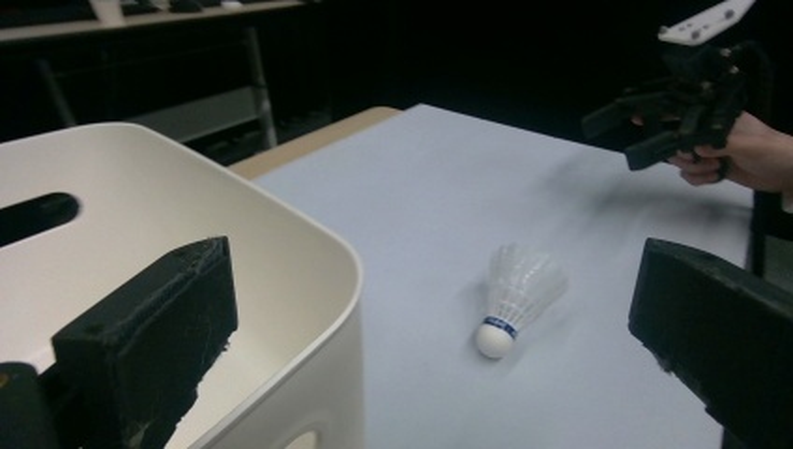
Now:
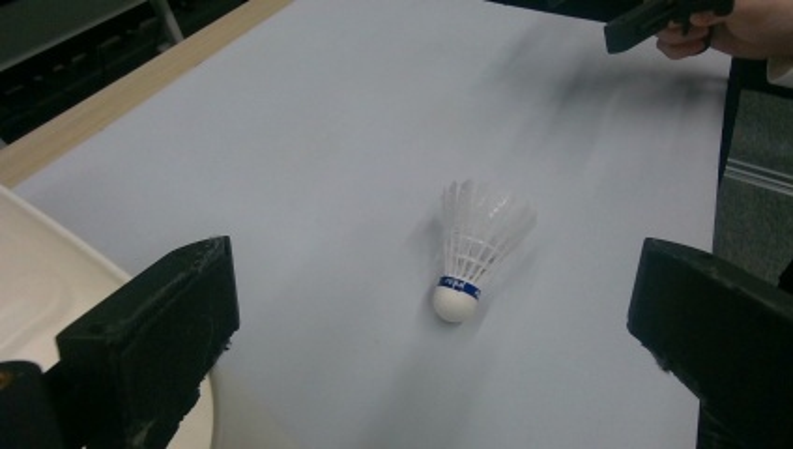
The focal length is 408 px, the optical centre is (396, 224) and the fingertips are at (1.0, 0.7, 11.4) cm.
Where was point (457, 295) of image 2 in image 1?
[497, 332]
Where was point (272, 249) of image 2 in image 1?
[345, 288]
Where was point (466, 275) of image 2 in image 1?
[506, 317]
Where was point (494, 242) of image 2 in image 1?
[531, 293]
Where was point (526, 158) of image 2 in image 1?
[564, 245]
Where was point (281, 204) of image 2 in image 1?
[356, 257]
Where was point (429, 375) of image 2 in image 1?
[468, 396]
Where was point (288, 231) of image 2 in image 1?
[360, 276]
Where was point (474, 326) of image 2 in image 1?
[511, 364]
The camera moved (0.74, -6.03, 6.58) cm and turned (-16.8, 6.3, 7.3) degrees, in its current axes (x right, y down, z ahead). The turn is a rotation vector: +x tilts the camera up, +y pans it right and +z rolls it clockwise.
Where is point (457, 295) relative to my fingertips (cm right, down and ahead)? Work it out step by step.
Same point in image 1: (497, 332)
Lens distortion: small
Corrected for the turn = (497, 332) rotated by (16.8, -6.3, -7.3) degrees = (453, 199)
Shift in y = 199 - 295 = -96 px
Pixels from centre = 199 - 224 = -25 px
Depth = (focal length · move down - pixels from centre · move ahead) / shift = (408 · (-6.03) - (-25) · 6.58) / (-96) = (-2460.24 - (-164.5)) / (-96) = -2295.74 / (-96) = 23.9 cm
Right of the camera = (x - centre x) · depth / focal length = (457 - 396) · 23.9 / 408 = 3.6 cm
Down from the camera = (y - centre y) · depth / focal length = (295 - 224) · 23.9 / 408 = 4.2 cm
From the fingertips = (right, down, depth) - fingertips = (3.6, 4.2, 23.9) - (1.0, 0.7, 11.4) = (2.6, 3.5, 12.5) cm
Between the fingers? no
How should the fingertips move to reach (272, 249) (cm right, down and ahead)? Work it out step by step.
Same point in image 1: (345, 288)
Lens distortion: small
Corrected for the turn = (345, 288) rotated by (16.8, -6.3, -7.3) degrees = (300, 177)
Shift in y = 177 - 249 = -72 px
Pixels from centre = 177 - 224 = -47 px
Depth = (focal length · move down - pixels from centre · move ahead) / shift = (408 · (-6.03) - (-47) · 6.58) / (-72) = (-2460.24 - (-309.26)) / (-72) = -2150.98 / (-72) = 29.9 cm
Right of the camera = (x - centre x) · depth / focal length = (272 - 396) · 29.9 / 408 = -9.1 cm
Down from the camera = (y - centre y) · depth / focal length = (249 - 224) · 29.9 / 408 = 1.8 cm
From the fingertips = (right, down, depth) - fingertips = (-9.1, 1.8, 29.9) - (1.0, 0.7, 11.4) = (-10.1, 1.1, 18.5) cm
Between the fingers? no
